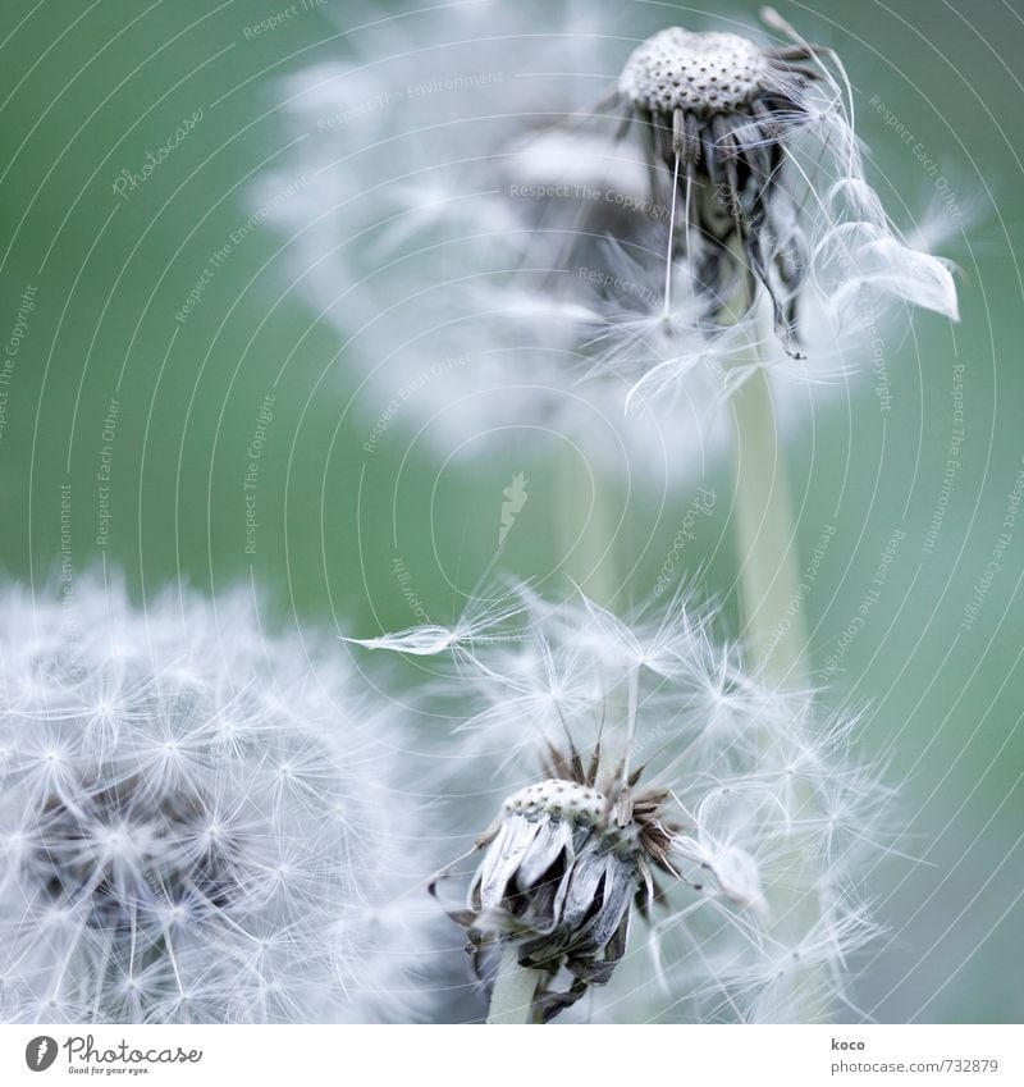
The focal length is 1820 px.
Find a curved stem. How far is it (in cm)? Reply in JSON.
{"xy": [513, 990], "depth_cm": 12.4}
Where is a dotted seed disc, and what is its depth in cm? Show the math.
Pixel: (693, 72)
Edge pixels: (621, 76), (766, 68)
Span in the image = sqrt((766 - 621)^2 + (76 - 68)^2) = 145 px
Actual span ≈ 1.0 cm
Distance = focal length * actual span / span in the image = 1820 * 1.0 / 145 = 12.6 cm
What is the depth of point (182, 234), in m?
0.130
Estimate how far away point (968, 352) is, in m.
0.133
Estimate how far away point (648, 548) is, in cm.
13.0
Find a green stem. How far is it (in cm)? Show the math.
Pixel: (773, 630)
Edge pixels: (753, 354), (809, 1019)
Span in the image = sqrt((809 - 753)^2 + (1019 - 354)^2) = 667 px
Actual span ≈ 4.8 cm
Distance = focal length * actual span / span in the image = 1820 * 4.8 / 667 = 13.1 cm
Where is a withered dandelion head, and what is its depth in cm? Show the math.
Pixel: (764, 170)
Edge pixels: (652, 37), (949, 314)
Span in the image = sqrt((949 - 652)^2 + (314 - 37)^2) = 406 px
Actual span ≈ 2.9 cm
Distance = focal length * actual span / span in the image = 1820 * 2.9 / 406 = 13.0 cm
